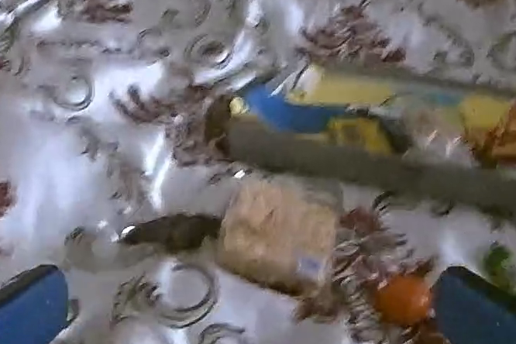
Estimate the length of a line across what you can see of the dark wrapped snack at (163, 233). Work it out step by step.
True span ≈ 6.3 cm
Edge pixels: (122, 233), (217, 233)
Span in pixels = 217 - 122 = 95 px
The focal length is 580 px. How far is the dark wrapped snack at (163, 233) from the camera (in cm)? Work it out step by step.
Distance from the camera = focal length * true span / span in pixels = 580 * 6.3 / 95 = 38.5 cm
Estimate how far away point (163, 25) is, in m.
0.755
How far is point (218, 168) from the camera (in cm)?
49.1
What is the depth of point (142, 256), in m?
0.345
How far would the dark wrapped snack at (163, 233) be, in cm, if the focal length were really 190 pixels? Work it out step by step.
Distance from the camera = focal length * true span / span in pixels = 190 * 6.3 / 95 = 12.6 cm
